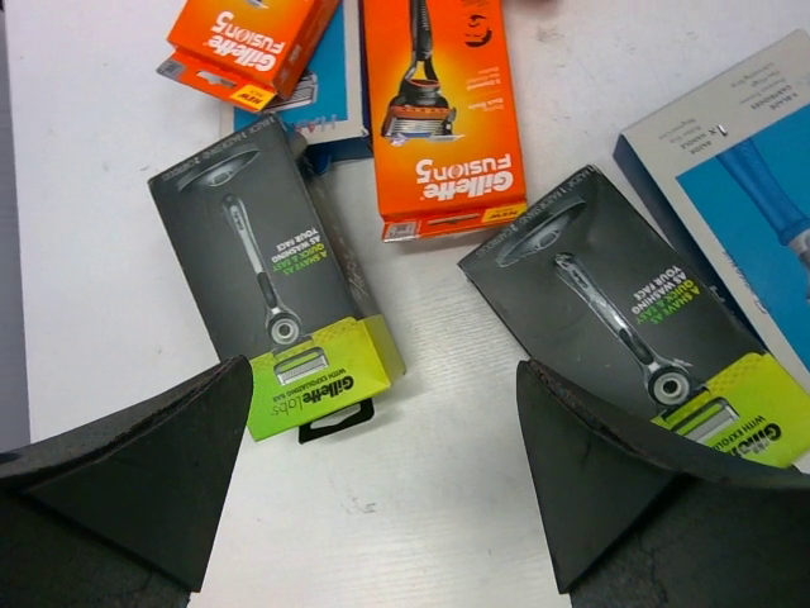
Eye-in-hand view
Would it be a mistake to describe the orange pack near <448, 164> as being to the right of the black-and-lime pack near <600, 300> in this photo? yes
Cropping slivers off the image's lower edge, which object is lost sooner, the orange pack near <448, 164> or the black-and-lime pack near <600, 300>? the black-and-lime pack
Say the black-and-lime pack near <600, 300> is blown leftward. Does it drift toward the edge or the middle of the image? the middle
